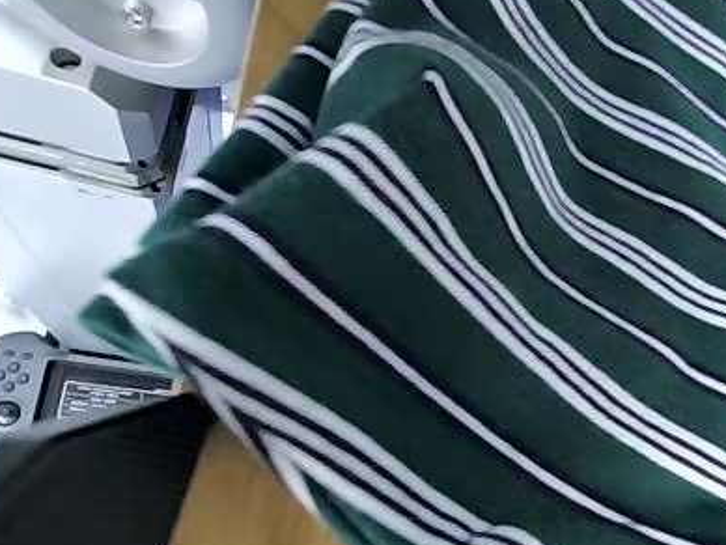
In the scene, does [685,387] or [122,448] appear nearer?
[122,448]

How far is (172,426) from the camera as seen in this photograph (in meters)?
0.082

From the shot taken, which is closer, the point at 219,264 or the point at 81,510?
the point at 81,510

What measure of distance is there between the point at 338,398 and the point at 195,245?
1.32 inches

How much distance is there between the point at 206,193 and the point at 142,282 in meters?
0.024

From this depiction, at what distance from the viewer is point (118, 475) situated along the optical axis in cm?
7.0

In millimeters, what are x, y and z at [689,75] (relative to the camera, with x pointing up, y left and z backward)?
(57, -95, -167)

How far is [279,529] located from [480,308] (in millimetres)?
57

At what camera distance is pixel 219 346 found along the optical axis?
0.092m

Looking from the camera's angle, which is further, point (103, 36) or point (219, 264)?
point (103, 36)

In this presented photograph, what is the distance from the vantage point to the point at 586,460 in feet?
0.366

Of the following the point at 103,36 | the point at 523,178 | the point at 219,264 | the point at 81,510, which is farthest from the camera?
the point at 103,36

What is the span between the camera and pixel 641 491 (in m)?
0.112

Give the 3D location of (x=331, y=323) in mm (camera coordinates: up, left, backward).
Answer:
(-9, 5, -99)

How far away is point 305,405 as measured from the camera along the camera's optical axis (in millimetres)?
95

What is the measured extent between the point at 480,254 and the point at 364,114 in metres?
0.035

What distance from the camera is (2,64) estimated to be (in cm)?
22.4

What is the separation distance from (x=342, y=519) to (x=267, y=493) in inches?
0.54

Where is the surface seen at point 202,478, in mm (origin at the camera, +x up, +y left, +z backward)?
(-34, 27, -94)

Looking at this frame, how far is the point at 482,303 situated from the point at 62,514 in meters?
0.080

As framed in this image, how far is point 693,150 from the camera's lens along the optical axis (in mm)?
153

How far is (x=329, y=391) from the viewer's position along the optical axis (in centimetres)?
9.7

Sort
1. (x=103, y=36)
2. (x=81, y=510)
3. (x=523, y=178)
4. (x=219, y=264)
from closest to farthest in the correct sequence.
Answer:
1. (x=81, y=510)
2. (x=219, y=264)
3. (x=523, y=178)
4. (x=103, y=36)
